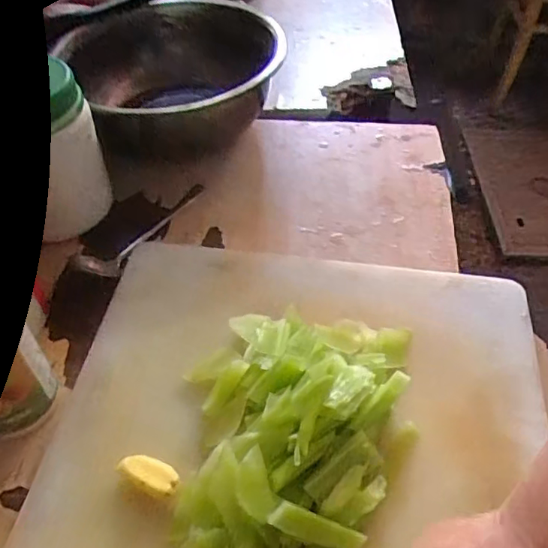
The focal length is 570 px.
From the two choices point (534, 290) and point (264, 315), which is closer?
point (264, 315)

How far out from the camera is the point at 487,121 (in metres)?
2.16

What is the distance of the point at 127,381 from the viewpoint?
1.506 ft

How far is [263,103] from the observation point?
0.72 metres

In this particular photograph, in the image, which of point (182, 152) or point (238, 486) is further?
point (182, 152)

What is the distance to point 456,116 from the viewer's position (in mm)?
2147

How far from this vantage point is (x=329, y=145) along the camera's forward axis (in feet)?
2.26

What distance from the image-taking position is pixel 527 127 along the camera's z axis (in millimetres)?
2150

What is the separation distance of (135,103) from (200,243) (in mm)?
246

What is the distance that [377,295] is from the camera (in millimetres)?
515

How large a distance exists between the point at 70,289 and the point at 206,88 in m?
0.37

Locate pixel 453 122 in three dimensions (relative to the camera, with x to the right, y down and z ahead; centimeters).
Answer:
(67.6, -56.9, 213.1)

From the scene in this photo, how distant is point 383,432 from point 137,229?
0.35 m

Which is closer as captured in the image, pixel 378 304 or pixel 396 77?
pixel 378 304

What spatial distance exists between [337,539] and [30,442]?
24.5cm

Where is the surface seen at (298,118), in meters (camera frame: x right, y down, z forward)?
(0.031, -0.201, 0.731)

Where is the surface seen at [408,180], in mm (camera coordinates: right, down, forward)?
(153, -106, 646)

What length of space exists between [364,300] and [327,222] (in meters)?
0.12

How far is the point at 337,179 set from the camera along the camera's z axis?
64.7 centimetres

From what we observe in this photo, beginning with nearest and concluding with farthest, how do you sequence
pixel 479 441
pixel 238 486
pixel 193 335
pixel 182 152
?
pixel 238 486, pixel 479 441, pixel 193 335, pixel 182 152

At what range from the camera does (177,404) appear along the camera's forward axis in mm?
447

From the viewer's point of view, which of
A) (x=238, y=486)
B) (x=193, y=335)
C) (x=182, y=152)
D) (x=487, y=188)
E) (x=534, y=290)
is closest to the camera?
(x=238, y=486)

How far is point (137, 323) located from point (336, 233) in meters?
0.22
